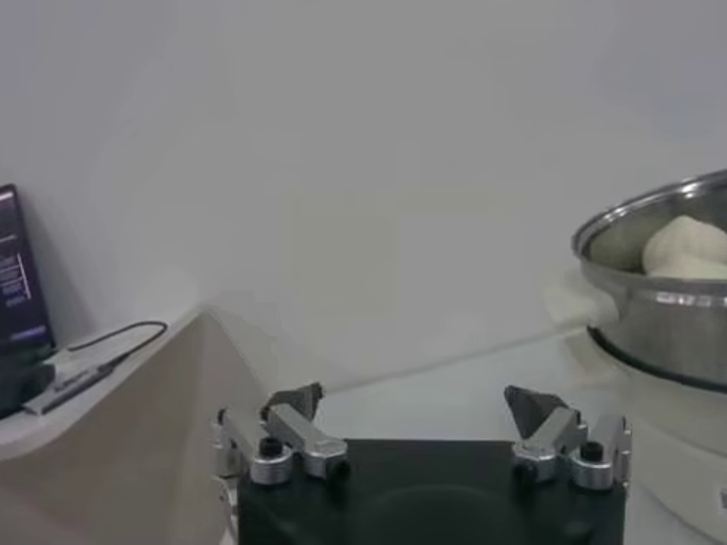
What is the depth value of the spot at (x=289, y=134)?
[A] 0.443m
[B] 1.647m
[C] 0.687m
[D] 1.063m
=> C
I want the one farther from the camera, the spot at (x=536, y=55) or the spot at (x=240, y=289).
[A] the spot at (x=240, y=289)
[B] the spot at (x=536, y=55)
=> A
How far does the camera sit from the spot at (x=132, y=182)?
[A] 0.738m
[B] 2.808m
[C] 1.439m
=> A
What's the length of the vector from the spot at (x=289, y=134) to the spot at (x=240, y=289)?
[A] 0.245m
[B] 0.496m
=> A
